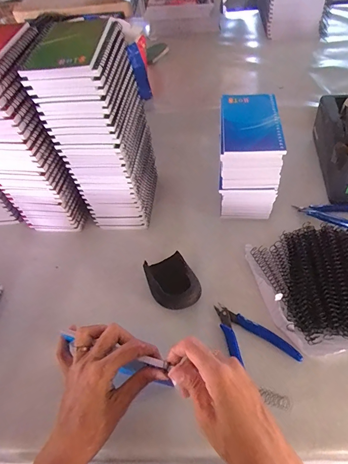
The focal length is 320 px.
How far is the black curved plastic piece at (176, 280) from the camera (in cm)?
47.5
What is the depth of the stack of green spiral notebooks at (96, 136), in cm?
48.1
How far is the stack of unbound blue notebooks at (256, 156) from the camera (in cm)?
52.3
